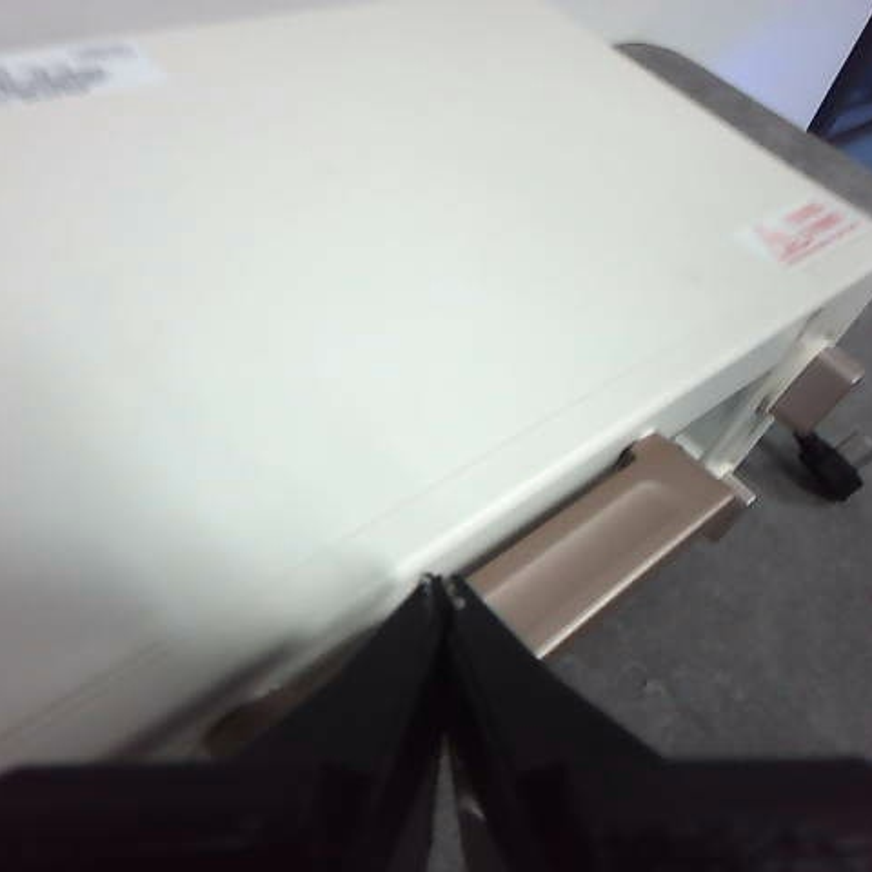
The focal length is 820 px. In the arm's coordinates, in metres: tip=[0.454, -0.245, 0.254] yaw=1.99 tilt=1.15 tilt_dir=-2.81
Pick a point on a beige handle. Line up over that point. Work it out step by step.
Beige handle: pixel (629, 536)
Going straight down, the gripper lands at: (420, 716)
Error right in the picture ≈ 0.051 m
Error up in the picture ≈ 0.053 m
Picture right, in the arm's axes = (cos(yaw), sin(yaw)) = (cos(1.99), sin(1.99)) = (-0.407, 0.913)
Picture up, in the arm's axes = (-sin(yaw), cos(yaw)) = (-0.913, -0.407)
Move = error right · picture right + error up · picture up = 0.051 · (-0.407, 0.913) + 0.053 · (-0.913, -0.407) = (-0.069, 0.025) m
Goal = tip + move = (0.454, -0.245) + (-0.069, 0.025) = (0.385, -0.220) m
Distance to move = √((-0.069)² + 0.025²) = 0.073 m
Already lined up (within 0.02 m)? 0.073 ≥ 0.02, so no
